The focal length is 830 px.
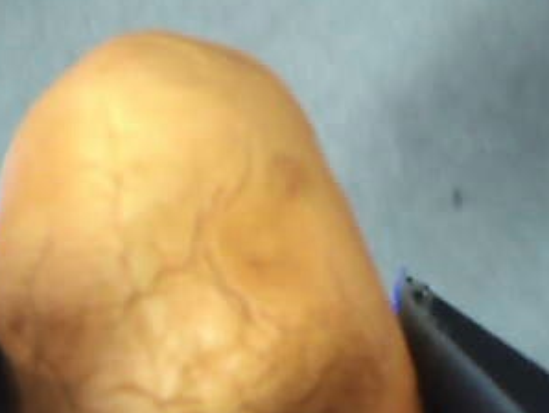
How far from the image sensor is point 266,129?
106 millimetres

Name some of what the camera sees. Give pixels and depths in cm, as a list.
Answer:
- potato (203,369): 9.1 cm

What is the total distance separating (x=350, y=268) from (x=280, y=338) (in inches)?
0.63

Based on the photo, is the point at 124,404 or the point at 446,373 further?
the point at 446,373

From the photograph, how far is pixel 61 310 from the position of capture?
0.313 ft

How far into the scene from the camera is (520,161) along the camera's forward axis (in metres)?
0.347

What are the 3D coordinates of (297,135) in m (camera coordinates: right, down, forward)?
(0.003, -0.010, 0.111)

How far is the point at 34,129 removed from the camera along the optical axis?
0.352 feet

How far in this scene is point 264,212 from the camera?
0.327ft

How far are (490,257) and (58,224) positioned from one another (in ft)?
0.905

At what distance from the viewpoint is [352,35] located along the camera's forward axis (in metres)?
0.338

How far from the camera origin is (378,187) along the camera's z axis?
34.3 centimetres

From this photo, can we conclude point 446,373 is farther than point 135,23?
No

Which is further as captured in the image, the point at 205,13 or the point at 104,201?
the point at 205,13

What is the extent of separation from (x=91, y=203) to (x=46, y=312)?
14mm

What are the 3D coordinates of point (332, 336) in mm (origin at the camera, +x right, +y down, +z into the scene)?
(7, 15, 98)

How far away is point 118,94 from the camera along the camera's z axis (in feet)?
0.336

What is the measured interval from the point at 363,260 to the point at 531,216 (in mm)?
256
